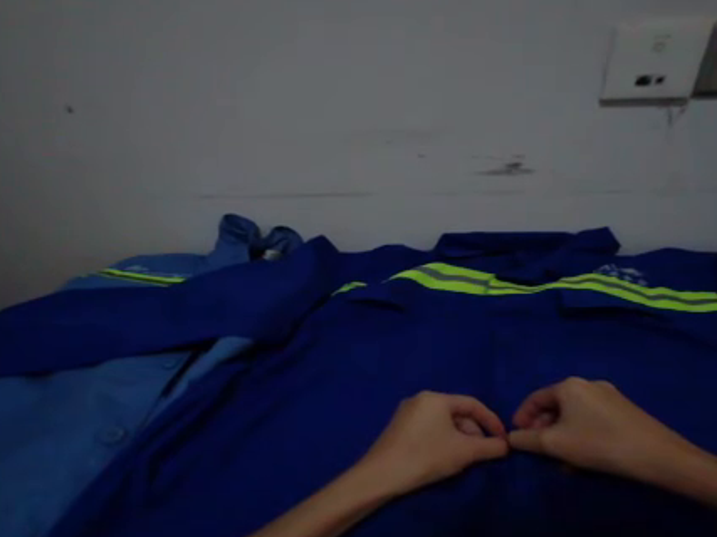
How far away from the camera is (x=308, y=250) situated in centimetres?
68.6

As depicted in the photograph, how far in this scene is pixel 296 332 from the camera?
51.7cm

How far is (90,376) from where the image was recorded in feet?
1.57

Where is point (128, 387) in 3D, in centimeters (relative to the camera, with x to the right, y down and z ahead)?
(-19.9, 13.7, 44.8)

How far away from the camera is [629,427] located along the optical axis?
297mm

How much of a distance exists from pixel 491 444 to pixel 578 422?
63mm

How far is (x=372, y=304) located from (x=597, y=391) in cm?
28.1

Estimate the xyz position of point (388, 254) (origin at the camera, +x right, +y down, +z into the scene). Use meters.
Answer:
(0.042, -0.024, 0.716)

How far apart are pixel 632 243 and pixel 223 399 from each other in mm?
530

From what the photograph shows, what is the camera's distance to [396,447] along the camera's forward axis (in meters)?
0.32

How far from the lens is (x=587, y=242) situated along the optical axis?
0.64m

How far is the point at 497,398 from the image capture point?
40.4 cm

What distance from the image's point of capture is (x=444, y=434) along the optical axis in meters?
0.33

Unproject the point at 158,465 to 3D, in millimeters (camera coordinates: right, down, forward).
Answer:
(-142, 185, 363)

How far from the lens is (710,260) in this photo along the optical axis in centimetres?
60.1
